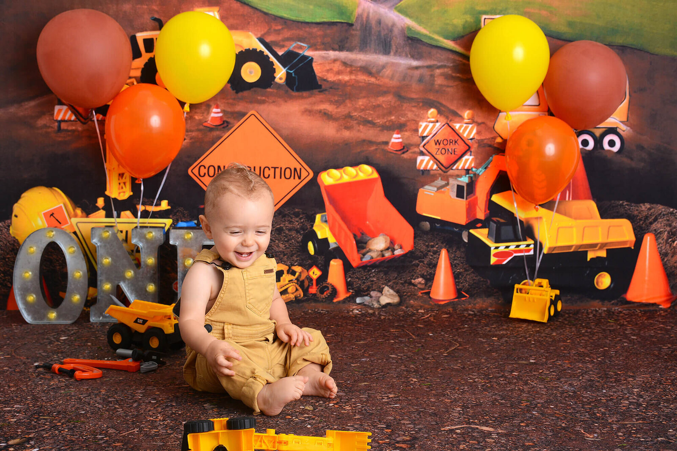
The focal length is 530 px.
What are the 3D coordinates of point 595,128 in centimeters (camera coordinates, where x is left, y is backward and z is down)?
(-148, -306, -56)

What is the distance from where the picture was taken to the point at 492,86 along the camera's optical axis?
267 cm

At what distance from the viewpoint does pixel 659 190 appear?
3102 millimetres

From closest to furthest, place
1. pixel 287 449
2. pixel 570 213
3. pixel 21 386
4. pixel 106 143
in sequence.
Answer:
pixel 287 449
pixel 21 386
pixel 106 143
pixel 570 213

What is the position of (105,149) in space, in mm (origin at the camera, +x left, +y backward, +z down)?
(1246, -2848, -407)

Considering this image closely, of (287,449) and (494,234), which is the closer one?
(287,449)

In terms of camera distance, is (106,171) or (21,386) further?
(106,171)

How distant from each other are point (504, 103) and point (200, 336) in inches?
76.4

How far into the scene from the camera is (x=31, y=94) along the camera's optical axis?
279 cm

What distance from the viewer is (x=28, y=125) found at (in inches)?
110

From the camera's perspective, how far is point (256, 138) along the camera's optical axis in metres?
2.90

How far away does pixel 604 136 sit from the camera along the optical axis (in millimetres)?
3064

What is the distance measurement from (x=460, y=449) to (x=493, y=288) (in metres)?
1.72

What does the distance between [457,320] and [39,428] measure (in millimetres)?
1969

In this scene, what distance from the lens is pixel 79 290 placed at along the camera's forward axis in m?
2.67

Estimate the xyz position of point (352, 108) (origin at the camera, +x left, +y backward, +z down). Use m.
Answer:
(-0.08, -2.95, -0.65)

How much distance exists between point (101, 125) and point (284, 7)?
1.17 meters

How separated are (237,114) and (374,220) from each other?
0.96 metres

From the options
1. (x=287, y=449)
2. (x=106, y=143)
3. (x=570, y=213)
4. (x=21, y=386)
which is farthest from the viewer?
(x=570, y=213)

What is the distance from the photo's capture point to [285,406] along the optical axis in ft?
5.65

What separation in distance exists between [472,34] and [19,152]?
2533 millimetres

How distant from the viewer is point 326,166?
2.96 metres

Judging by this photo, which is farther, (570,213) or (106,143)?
(570,213)
